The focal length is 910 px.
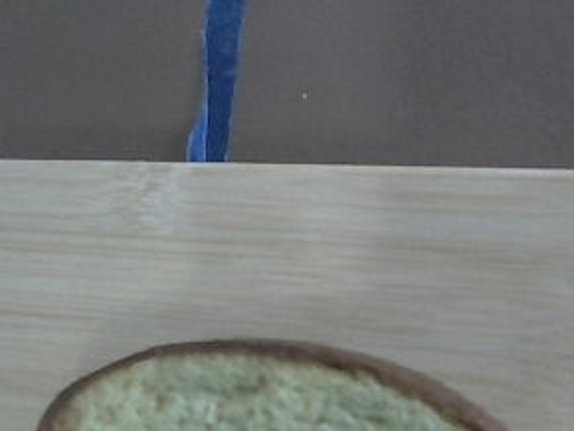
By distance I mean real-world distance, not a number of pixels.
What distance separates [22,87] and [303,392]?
0.389 ft

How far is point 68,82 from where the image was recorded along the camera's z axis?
23.7cm

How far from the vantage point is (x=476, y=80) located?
0.650ft

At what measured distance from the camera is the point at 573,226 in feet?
0.573

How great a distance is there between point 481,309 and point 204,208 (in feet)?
0.213

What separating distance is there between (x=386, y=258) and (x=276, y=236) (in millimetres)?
25

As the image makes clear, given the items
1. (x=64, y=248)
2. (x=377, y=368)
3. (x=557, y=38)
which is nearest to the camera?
(x=377, y=368)

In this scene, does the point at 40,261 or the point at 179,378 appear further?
the point at 40,261

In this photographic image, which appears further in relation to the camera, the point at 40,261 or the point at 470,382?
the point at 40,261

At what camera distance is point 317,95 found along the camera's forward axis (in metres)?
0.211

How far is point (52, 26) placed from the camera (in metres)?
0.241

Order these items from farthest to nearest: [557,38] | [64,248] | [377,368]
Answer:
[64,248]
[557,38]
[377,368]

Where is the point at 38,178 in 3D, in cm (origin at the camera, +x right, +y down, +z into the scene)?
(-5.7, -0.9, 22.0)

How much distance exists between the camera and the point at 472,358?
178mm

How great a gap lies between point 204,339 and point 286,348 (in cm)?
2.8

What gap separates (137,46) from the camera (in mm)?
231

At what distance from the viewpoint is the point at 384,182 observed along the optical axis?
0.190 meters

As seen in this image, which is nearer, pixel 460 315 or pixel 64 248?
pixel 460 315

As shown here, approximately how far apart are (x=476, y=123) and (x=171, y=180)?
0.225 ft

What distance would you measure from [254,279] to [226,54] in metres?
0.058

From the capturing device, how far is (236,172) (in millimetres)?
202

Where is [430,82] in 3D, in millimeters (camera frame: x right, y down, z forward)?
(32, -30, 202)

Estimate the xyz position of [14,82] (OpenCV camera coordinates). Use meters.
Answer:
(-0.069, -0.034, 0.243)
